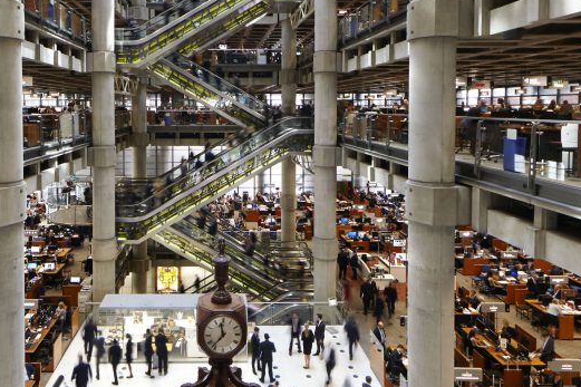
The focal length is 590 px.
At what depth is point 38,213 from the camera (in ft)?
111

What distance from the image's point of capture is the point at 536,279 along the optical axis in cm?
2275

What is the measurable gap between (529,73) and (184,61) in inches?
525

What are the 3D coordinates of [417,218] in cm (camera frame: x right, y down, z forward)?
(209, 39, 1030)

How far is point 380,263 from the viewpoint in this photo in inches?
999

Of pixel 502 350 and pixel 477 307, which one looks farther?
pixel 477 307

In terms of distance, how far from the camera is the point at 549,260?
9400 mm

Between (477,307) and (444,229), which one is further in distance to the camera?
(477,307)

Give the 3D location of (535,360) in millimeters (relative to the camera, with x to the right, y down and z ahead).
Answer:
(6176, 4227, 16312)

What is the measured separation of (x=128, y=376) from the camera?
14.1m

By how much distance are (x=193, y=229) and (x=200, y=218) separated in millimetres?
2542

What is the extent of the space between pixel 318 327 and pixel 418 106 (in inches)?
304

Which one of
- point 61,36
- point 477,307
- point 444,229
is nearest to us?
point 444,229

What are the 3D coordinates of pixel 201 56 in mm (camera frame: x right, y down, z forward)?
(-5927, -9061, 37713)

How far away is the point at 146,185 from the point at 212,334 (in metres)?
16.5

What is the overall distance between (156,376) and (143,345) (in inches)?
38.3

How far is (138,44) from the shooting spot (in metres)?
19.1

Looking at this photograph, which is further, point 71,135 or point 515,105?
point 515,105

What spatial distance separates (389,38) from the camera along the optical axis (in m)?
15.2

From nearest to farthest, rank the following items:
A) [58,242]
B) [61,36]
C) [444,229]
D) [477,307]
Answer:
[444,229], [61,36], [477,307], [58,242]

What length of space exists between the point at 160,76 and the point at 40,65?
5.74m

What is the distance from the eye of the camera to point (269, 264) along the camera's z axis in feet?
77.1

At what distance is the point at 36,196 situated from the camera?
114 ft
